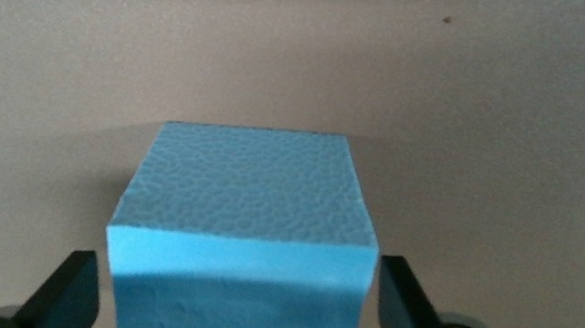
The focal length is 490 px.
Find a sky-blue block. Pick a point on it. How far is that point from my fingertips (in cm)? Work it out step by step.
Where the fingertips would meet: pixel (239, 284), depth ≈ 16.4 cm
Sky-blue block: pixel (242, 240), depth ≈ 9.9 cm
Forward = object depth − fingertip depth = 9.9 − 16.4 = -6.5 cm
Right of the fingertips ≈ 0.5 cm
Down from the fingertips ≈ -3.4 cm
Distance = √(forward² + right² + down²) = √((-6.5)² + 0.5² + (-3.4)²) = 7.4 cm
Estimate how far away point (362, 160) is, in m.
0.152
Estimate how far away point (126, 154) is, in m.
0.152
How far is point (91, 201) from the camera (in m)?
0.157
